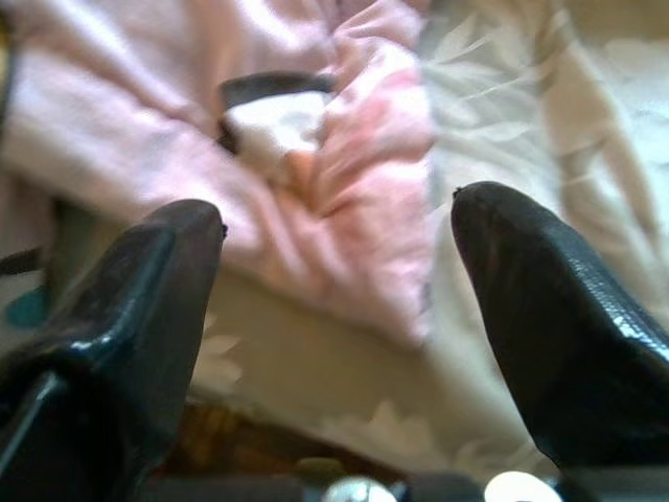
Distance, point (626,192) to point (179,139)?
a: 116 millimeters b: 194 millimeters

b

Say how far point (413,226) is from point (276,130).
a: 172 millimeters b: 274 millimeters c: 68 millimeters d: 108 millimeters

c

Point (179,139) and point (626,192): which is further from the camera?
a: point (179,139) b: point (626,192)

b

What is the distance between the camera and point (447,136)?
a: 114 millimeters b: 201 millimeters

b

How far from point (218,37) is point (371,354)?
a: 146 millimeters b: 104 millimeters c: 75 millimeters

a

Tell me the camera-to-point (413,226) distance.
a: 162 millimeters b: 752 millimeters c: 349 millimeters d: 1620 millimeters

a

